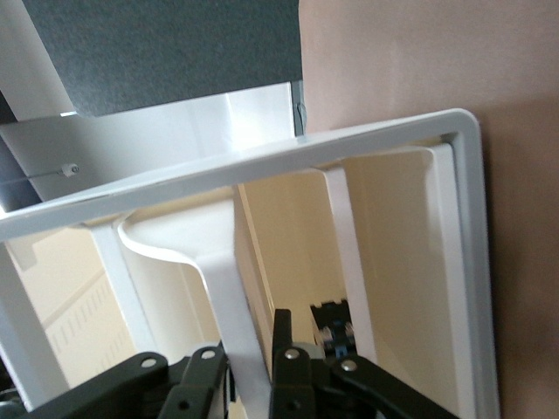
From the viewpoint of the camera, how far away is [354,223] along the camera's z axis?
0.201 m

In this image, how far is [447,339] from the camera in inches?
9.60

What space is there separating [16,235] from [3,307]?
0.144ft

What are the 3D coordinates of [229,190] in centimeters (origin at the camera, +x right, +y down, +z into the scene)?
(-3.1, -1.3, 20.0)

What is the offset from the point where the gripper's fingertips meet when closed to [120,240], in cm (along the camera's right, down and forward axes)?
(-7.9, -4.7, 2.2)

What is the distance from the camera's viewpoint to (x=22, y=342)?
0.191 meters

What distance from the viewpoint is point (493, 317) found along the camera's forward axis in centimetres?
22.8

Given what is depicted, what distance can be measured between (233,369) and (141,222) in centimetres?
9.7

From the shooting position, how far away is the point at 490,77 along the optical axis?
18.8 centimetres

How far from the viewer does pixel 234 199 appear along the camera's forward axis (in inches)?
7.90

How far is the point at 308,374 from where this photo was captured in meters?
0.106

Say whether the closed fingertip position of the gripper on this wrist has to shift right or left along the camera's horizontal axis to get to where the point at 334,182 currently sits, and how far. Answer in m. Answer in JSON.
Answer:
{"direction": "right", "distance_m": 0.041}

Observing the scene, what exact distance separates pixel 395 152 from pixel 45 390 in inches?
9.99

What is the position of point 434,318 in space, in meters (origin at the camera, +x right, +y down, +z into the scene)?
(0.117, 0.081, 0.259)

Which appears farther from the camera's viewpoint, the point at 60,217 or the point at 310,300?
the point at 310,300

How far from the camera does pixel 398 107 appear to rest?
29.5 centimetres

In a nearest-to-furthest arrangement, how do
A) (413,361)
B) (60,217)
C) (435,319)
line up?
(60,217) → (435,319) → (413,361)

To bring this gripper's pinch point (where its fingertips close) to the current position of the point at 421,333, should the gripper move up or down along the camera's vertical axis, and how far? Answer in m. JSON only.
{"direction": "down", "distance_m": 0.041}

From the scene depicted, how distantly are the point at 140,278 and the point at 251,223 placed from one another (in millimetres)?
113

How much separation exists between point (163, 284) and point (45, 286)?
0.086 meters

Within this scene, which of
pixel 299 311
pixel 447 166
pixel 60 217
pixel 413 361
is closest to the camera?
pixel 60 217

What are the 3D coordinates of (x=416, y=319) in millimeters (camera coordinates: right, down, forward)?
(117, 93, 293)

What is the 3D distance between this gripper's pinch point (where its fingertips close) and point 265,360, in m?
0.039

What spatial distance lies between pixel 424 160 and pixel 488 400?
0.176m

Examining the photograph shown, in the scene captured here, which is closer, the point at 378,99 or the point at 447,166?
the point at 447,166

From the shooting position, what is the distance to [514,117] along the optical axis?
0.177 metres

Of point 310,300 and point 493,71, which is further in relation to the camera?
point 310,300
